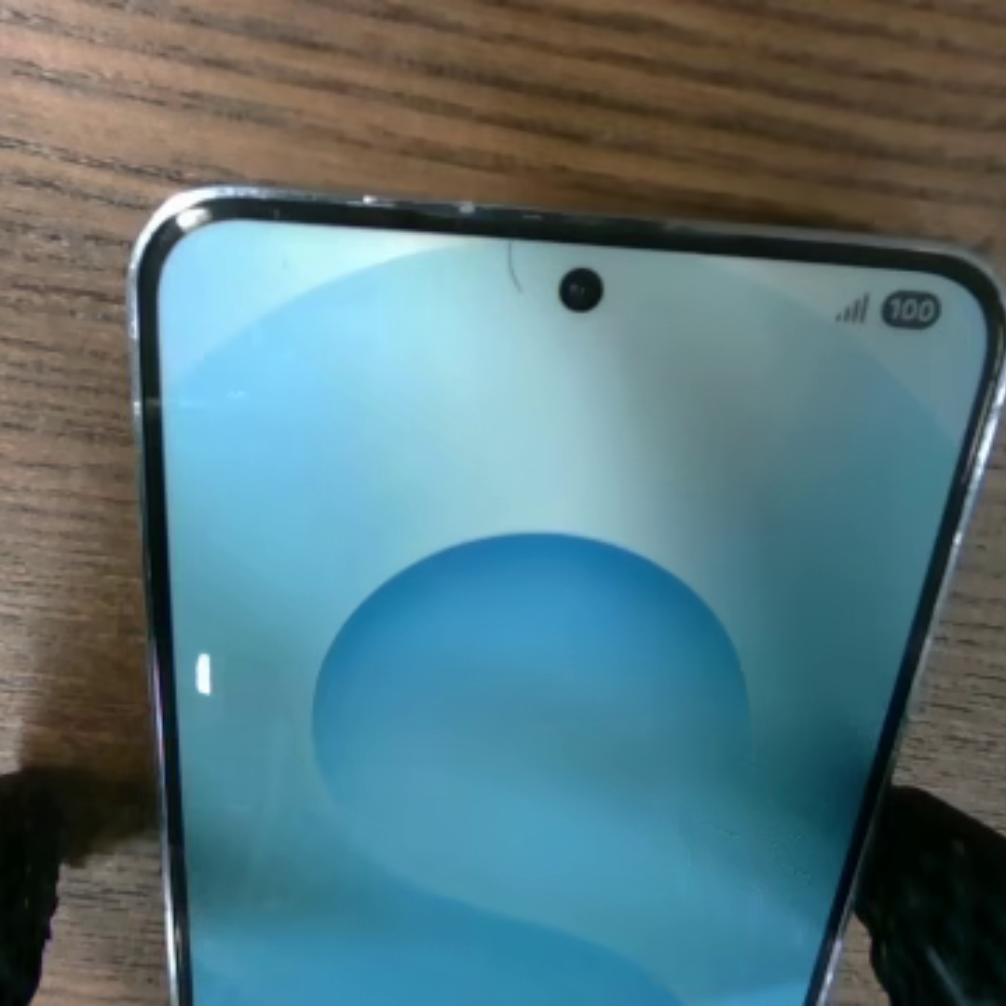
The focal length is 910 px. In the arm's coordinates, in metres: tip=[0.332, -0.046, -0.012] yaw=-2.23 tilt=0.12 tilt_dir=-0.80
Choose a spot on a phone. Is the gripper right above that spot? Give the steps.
Phone: pixel (568, 451)
Where the gripper would land: (465, 826)
Offset right in the picture ≈ 0.008 m
Offset up in the picture ≈ 0.043 m
Picture right, in the arm's axes = (cos(yaw), sin(yaw)) = (cos(-2.23), sin(-2.23)) = (-0.612, -0.790)
Picture up, in the arm's axes = (-sin(yaw), cos(yaw)) = (0.790, -0.612)
Move = offset right × picture right + offset up × picture up = 0.008 × (-0.612, -0.790) + 0.043 × (0.790, -0.612) = (0.029, -0.033) m
Target = tip + move = (0.332, -0.046) + (0.029, -0.033) = (0.361, -0.079) m
Length of the move = √(0.029² + (-0.033)²) = 0.044 m
Lined up (within 0.02 m)? 0.044 ≥ 0.02, so no
